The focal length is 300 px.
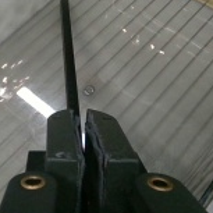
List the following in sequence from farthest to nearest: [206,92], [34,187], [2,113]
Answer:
[206,92], [2,113], [34,187]

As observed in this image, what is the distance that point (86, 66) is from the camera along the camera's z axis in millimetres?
206

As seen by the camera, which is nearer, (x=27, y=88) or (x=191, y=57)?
(x=27, y=88)

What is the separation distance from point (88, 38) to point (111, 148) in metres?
0.149

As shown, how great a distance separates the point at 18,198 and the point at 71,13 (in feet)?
0.612

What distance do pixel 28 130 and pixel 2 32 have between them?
0.074m

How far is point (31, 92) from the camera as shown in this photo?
192 mm

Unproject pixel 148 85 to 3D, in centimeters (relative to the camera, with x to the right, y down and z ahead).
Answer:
(2.6, -1.3, 20.3)

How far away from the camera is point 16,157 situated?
0.566 ft

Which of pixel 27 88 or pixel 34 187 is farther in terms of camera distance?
pixel 27 88

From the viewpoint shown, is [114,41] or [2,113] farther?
[114,41]

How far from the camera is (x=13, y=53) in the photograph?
8.05 inches

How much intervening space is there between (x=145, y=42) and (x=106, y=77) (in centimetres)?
4.0

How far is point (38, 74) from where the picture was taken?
0.653ft

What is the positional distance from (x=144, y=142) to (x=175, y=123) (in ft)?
0.078

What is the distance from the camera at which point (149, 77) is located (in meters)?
0.206

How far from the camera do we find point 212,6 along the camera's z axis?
239mm

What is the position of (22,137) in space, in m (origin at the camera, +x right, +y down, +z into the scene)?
(-0.051, 0.019, 0.178)

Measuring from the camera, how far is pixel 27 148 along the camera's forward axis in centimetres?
17.6

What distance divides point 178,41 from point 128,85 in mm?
51

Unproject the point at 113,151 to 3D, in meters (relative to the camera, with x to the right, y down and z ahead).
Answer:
(0.001, 0.011, 0.079)

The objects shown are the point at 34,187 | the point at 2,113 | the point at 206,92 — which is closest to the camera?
the point at 34,187

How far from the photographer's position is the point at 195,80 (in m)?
0.208
